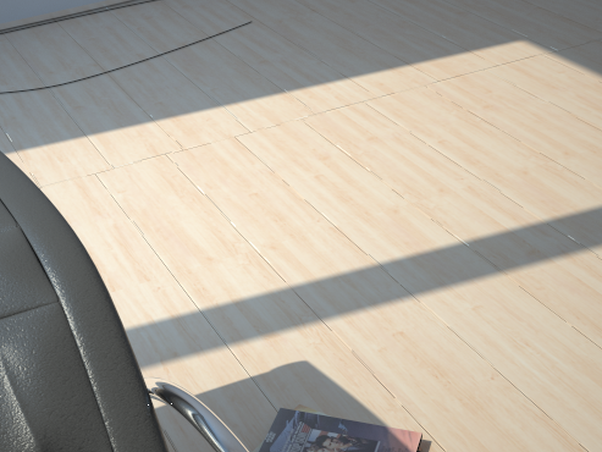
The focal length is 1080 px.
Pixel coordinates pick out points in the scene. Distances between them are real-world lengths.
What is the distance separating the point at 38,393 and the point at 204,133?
2237 mm

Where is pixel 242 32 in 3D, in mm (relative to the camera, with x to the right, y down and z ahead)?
(-248, -816, 4566)

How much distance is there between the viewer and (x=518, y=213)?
3139 mm

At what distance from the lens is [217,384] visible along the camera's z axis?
2.52 metres

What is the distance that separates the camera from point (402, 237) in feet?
10.0

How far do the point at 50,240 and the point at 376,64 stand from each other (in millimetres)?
2620

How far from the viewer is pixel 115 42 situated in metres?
4.56

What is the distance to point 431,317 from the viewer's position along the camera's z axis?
272 centimetres

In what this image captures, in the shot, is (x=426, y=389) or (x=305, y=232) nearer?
(x=426, y=389)

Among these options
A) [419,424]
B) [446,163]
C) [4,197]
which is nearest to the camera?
[4,197]

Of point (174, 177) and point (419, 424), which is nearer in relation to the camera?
point (419, 424)

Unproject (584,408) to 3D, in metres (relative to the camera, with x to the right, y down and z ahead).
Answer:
(0.60, 0.39, 2.41)

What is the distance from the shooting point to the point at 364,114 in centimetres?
378

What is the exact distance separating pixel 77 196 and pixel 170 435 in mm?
1213

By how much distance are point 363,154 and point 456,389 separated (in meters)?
1.20

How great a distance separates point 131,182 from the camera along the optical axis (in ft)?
11.2

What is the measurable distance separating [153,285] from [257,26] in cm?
201

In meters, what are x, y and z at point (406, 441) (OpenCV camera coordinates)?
(0.21, 0.45, 2.29)

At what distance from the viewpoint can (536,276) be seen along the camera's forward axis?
286 cm

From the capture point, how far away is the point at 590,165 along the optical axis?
3.37 metres

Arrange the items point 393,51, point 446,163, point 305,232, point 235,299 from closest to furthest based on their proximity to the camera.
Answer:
point 235,299 < point 305,232 < point 446,163 < point 393,51

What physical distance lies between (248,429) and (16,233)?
0.84 metres

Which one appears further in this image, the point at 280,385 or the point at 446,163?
the point at 446,163
